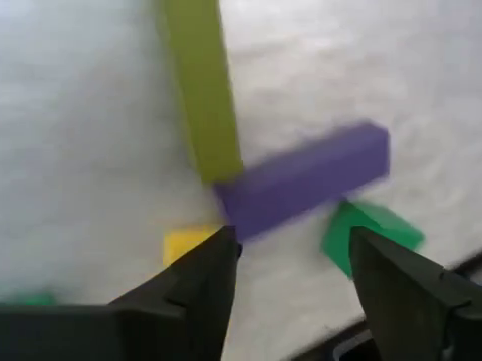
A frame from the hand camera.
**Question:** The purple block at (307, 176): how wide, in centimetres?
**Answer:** Roughly 2.6 cm

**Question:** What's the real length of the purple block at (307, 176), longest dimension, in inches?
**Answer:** Roughly 3.1 in

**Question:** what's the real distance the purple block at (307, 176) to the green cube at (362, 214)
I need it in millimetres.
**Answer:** Roughly 44 mm

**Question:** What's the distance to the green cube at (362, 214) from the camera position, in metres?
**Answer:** Roughly 0.162 m

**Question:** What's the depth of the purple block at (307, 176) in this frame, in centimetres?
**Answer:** Roughly 13.7 cm

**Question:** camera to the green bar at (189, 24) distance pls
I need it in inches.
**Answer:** Roughly 3.4 in

